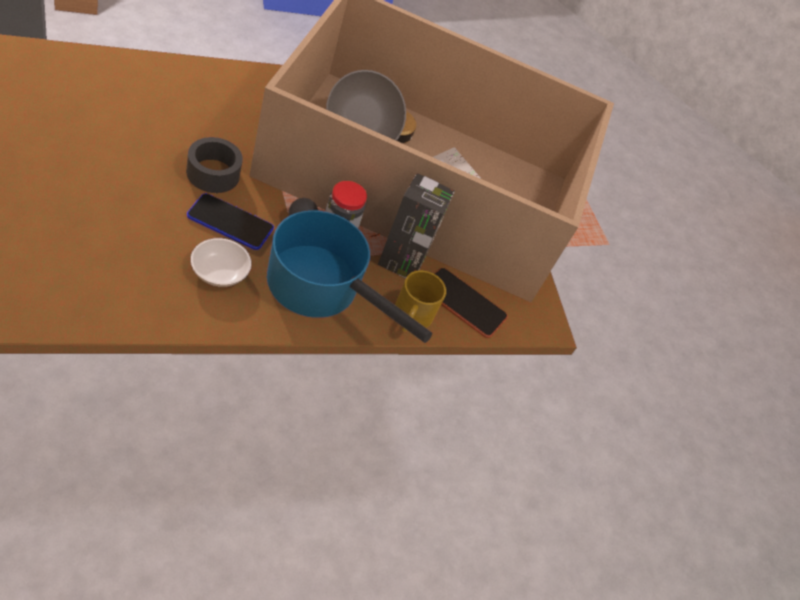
* **the box at <415, 225> depth:** 1.5m
* **pixel <423, 62> or the phone at <230, 221> in front:** The phone at <230, 221>
* **depth of pixel <718, 291>:** 3.2m
